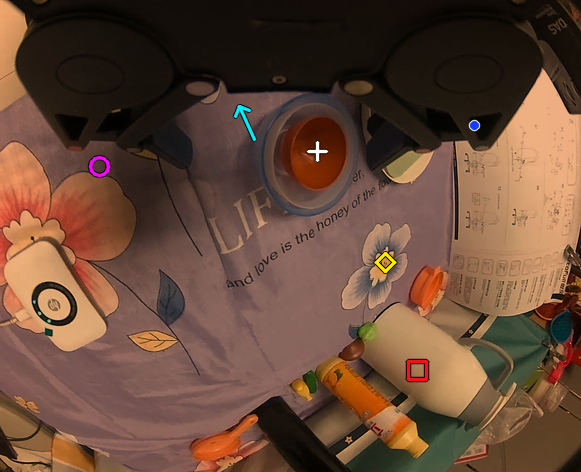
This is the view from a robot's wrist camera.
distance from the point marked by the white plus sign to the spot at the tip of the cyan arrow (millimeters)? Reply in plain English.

Straight-line distance, the point marked by the white plus sign to the spot at the tip of the cyan arrow: 80 mm.

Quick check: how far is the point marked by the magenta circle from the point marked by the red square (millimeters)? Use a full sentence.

distance from the point marked by the magenta circle to the point marked by the red square is roughly 516 mm

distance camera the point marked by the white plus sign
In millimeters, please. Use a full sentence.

The point marked by the white plus sign lies at roughly 234 mm from the camera.

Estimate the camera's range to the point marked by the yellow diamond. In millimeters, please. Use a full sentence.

The distance between the lens and the point marked by the yellow diamond is 416 mm.

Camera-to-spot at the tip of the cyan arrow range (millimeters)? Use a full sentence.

The estimated depth of the spot at the tip of the cyan arrow from the camera is 203 mm.

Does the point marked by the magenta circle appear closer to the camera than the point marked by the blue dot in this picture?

no

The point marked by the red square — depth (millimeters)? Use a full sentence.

From the viewpoint of this photo, the point marked by the red square is 379 mm away.

